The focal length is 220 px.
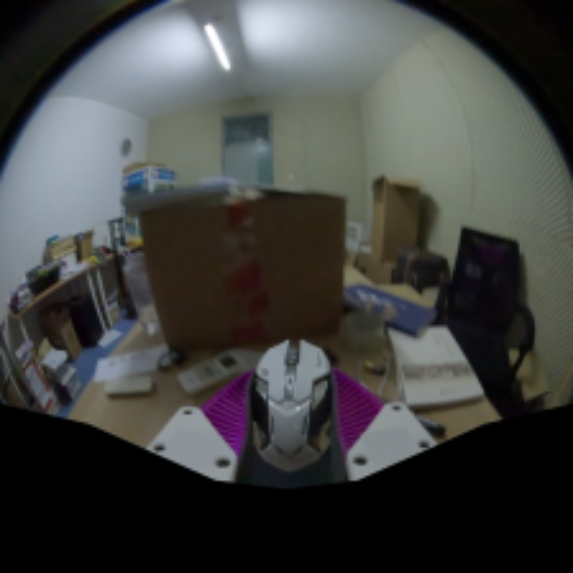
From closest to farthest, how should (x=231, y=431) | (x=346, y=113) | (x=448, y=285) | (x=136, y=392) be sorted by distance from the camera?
(x=231, y=431)
(x=136, y=392)
(x=448, y=285)
(x=346, y=113)

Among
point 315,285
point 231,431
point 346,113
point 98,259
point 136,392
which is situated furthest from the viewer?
point 346,113

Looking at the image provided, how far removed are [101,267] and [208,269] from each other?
2682 millimetres

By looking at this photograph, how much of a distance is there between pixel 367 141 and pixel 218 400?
4019 millimetres

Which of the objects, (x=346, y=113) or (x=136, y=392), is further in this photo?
(x=346, y=113)

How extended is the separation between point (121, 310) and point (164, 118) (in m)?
3.527

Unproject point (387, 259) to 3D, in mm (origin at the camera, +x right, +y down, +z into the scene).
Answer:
(980, -257, 2020)

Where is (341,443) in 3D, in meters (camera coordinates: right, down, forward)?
(0.022, 0.063, 0.071)

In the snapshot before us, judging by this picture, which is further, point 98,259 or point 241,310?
point 98,259

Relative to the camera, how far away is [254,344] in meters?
0.485

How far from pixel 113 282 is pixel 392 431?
3216 mm

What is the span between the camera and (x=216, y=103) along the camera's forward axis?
2.795 meters

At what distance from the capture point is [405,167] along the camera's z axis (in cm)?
204.7

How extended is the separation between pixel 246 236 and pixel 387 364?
0.362 metres

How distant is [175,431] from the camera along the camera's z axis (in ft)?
0.239

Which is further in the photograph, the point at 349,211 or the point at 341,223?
the point at 349,211

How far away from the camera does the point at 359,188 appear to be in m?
3.434

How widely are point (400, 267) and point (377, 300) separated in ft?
4.300

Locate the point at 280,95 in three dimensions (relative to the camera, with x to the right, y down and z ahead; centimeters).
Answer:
(-11.8, -329.9, 280.4)

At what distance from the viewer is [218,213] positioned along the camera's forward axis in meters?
0.375

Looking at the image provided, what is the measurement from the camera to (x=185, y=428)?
0.252 feet

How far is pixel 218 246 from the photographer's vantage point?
39.5cm

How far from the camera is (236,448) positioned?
0.225 feet
